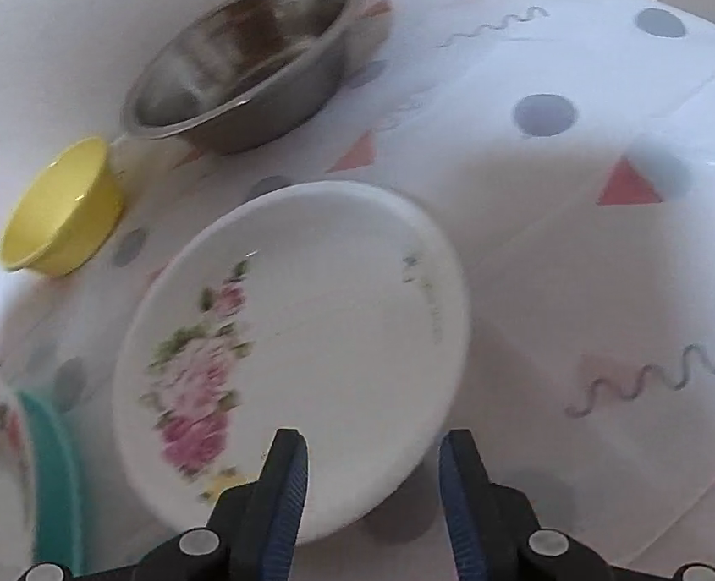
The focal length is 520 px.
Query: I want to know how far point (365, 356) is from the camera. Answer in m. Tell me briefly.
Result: 0.205m, roughly.
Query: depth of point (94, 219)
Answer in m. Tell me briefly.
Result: Point (94, 219) sits about 0.305m away.
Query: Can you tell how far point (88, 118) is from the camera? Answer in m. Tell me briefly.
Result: Close to 0.416m.
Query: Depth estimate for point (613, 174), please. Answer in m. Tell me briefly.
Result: Estimated at 0.195m.
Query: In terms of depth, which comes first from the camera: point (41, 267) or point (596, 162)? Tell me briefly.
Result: Point (596, 162) is nearer the lens.
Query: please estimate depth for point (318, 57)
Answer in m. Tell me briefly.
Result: 0.249m.
